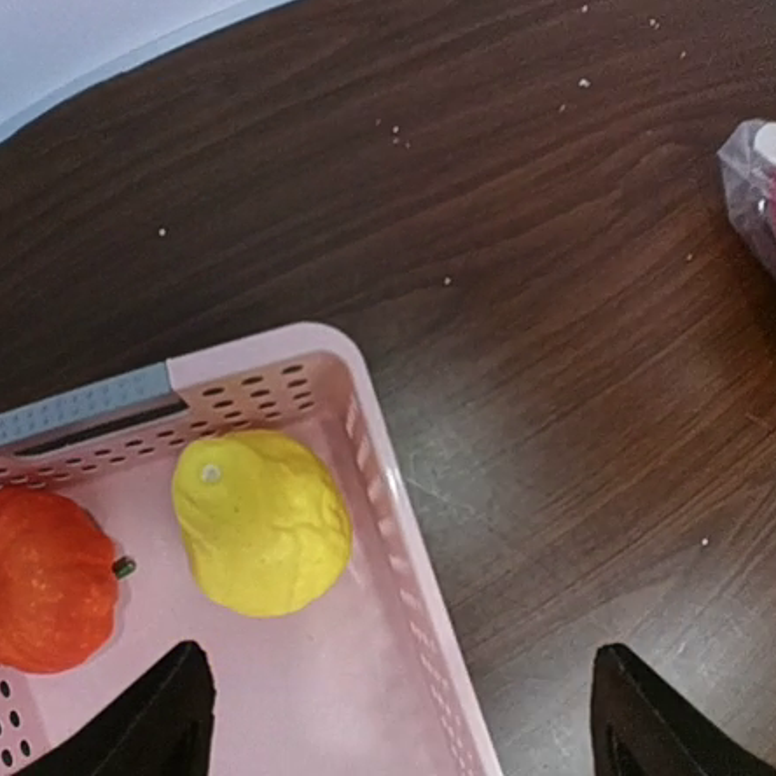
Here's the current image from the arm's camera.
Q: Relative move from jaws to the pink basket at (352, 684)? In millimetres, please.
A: left 21, then down 137, then forward 96
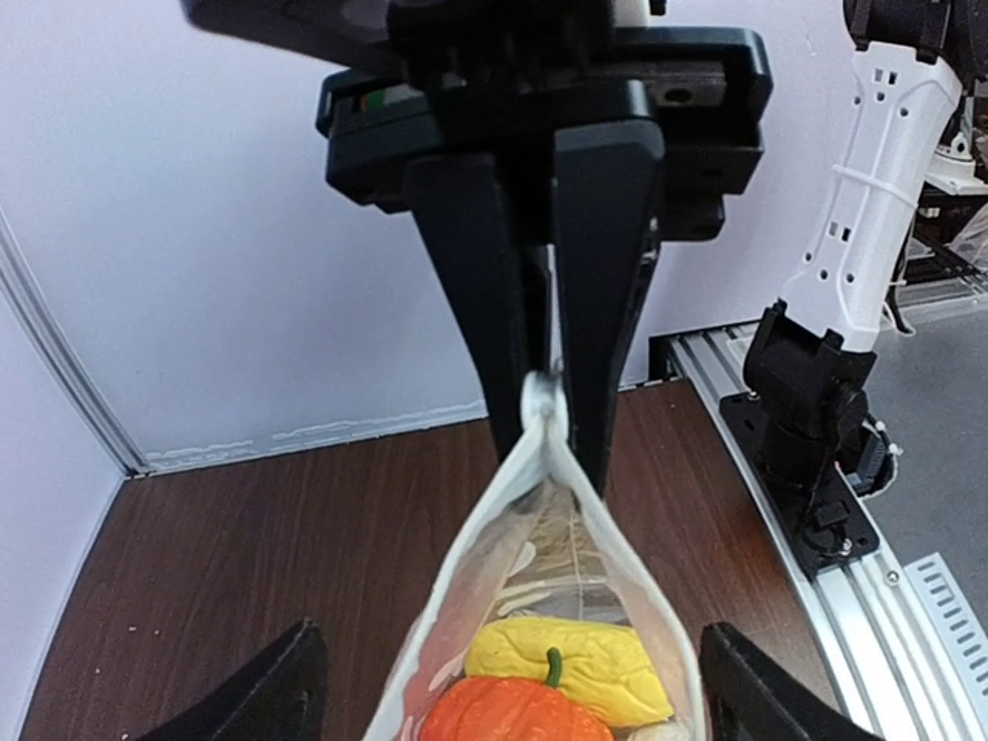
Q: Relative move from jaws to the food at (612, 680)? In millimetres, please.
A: right 41, then down 99, then forward 58
